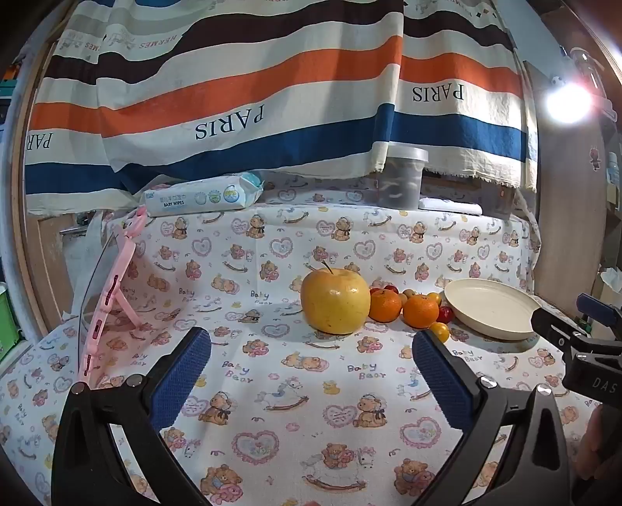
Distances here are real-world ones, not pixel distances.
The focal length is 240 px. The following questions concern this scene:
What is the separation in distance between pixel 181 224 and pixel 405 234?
1.215 feet

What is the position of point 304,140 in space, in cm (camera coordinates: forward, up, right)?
(35.7, 19.5, -0.8)

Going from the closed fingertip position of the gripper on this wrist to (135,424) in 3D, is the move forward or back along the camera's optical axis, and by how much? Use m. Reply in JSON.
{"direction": "back", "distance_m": 0.089}

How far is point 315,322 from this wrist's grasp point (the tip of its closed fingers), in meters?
0.15

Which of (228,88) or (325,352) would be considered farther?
(228,88)

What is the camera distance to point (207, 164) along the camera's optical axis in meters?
0.36

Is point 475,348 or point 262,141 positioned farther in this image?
point 262,141

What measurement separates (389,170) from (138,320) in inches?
17.66

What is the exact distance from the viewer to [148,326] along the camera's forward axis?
0.29 meters

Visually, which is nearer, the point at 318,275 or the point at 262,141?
the point at 318,275

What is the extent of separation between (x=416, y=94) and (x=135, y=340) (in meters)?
0.65

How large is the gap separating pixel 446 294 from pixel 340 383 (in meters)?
0.23

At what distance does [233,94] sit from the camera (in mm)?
315

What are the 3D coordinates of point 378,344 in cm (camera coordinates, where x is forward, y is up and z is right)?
(26.6, -10.2, 8.3)

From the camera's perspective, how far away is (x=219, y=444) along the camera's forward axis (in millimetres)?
133

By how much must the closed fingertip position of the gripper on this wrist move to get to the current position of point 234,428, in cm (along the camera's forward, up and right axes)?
(2.1, -10.2, -6.1)

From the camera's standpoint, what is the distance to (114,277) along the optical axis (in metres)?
0.17

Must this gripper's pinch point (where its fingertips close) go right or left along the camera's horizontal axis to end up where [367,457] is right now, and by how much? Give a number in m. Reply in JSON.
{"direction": "right", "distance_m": 0.043}

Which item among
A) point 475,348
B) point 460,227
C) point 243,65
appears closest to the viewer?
point 475,348

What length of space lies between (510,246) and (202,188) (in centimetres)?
60.4

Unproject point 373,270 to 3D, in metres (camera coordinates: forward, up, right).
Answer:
(0.384, -0.018, 0.104)

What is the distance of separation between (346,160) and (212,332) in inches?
13.82

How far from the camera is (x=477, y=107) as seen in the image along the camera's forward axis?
29.3 centimetres

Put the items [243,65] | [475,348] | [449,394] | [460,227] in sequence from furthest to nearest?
[460,227] → [243,65] → [475,348] → [449,394]

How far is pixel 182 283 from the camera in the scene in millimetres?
371

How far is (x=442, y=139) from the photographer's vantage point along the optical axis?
0.36m

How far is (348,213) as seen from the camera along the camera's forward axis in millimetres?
359
